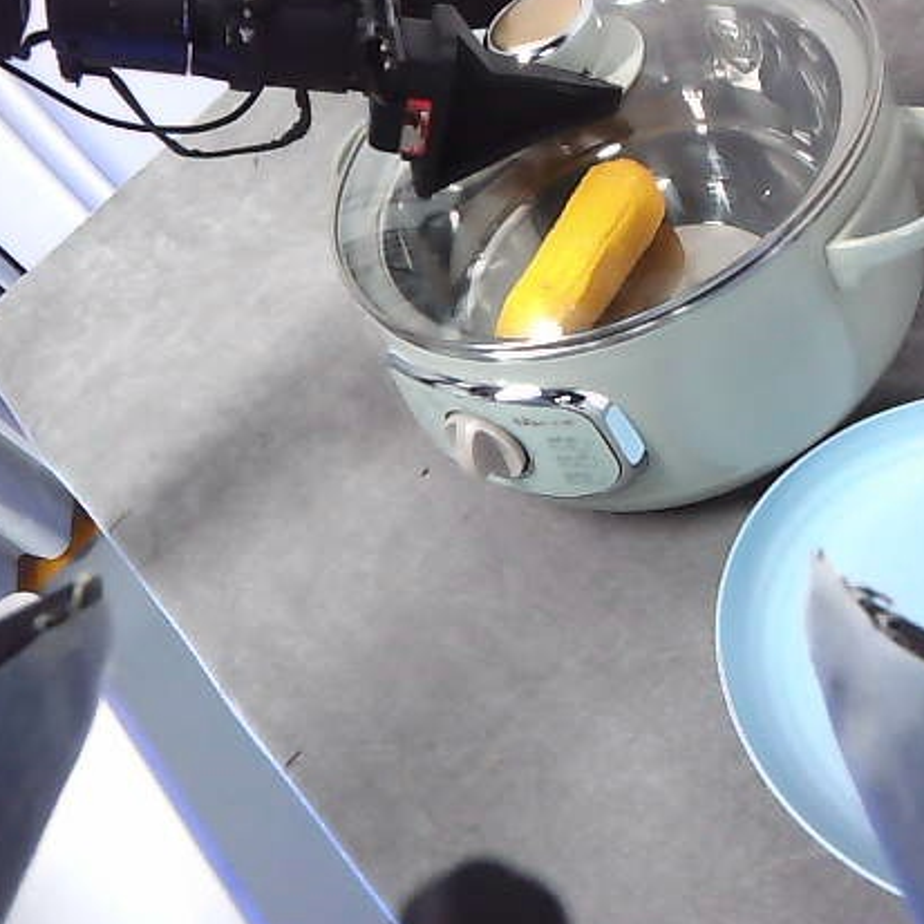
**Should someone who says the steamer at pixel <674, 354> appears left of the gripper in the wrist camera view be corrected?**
Yes.

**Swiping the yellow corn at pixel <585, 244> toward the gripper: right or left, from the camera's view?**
Left.

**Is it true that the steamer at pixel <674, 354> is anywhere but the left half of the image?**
Yes.

